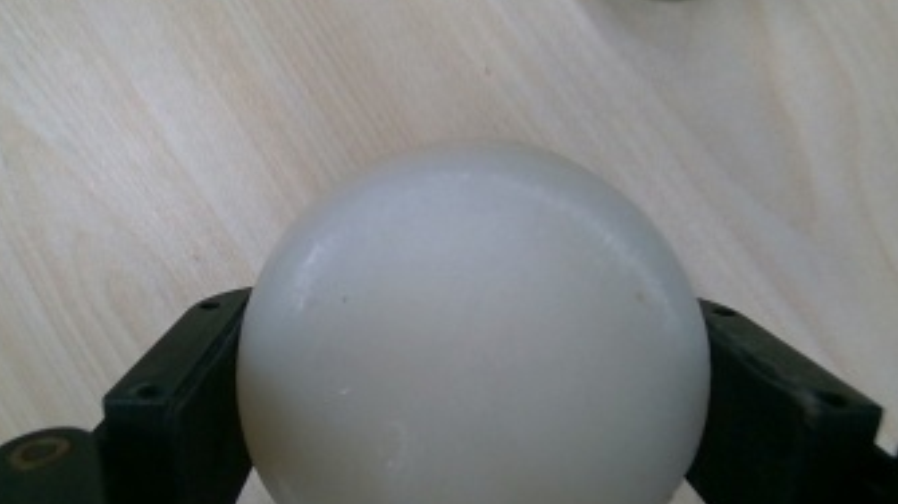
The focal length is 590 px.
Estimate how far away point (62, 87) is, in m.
0.16
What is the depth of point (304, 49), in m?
0.16
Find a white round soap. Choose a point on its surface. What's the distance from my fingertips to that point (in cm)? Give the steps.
Where the fingertips would meet: pixel (444, 315), depth ≈ 11.2 cm
White round soap: pixel (473, 357), depth ≈ 7.1 cm
Ahead = object depth - fingertip depth = 7.1 - 11.2 = -4.1 cm
Right of the fingertips ≈ 0.0 cm
Down from the fingertips ≈ 0.3 cm
Total distance = √(ahead² + right² + down²) = √((-4.1)² + 0.0² + 0.3²) = 4.1 cm
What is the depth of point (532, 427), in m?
0.07
